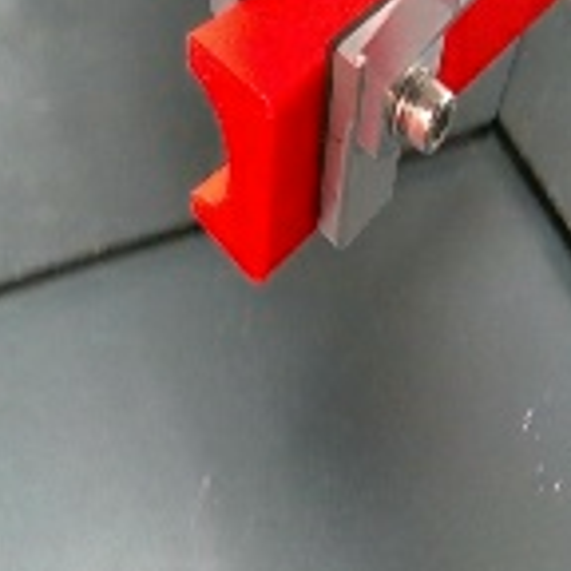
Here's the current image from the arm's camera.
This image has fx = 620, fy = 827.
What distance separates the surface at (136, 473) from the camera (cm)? 22.6
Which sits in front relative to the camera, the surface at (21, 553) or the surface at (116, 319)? surface at (21, 553)
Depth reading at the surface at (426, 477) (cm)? 22.7
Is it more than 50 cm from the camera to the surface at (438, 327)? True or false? False.
